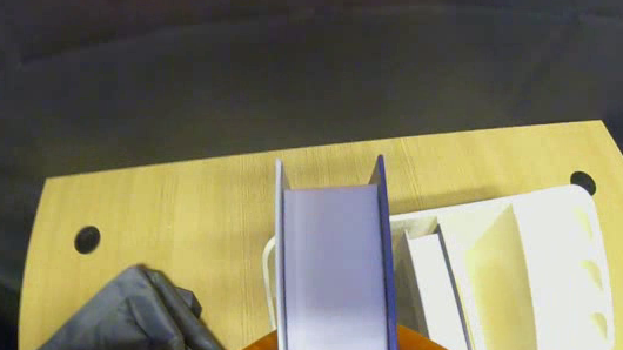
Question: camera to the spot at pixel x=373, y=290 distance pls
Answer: Roughly 11.3 cm from the viewpoint.

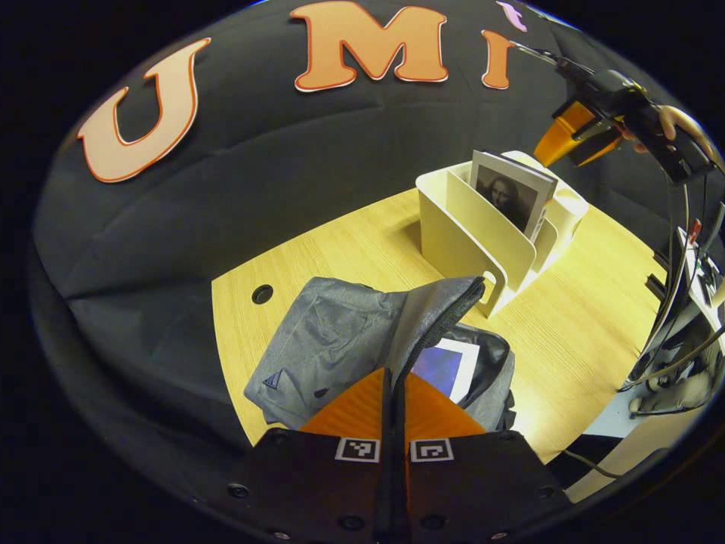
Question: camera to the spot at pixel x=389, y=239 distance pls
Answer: Roughly 56.0 cm from the viewpoint.

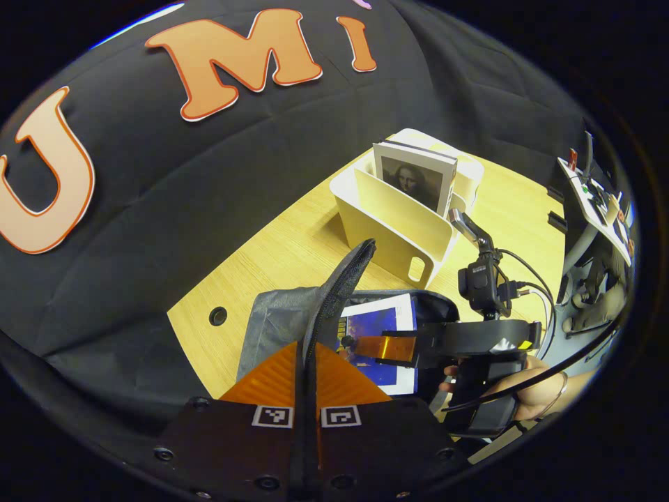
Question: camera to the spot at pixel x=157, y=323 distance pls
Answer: Roughly 45.8 cm from the viewpoint.

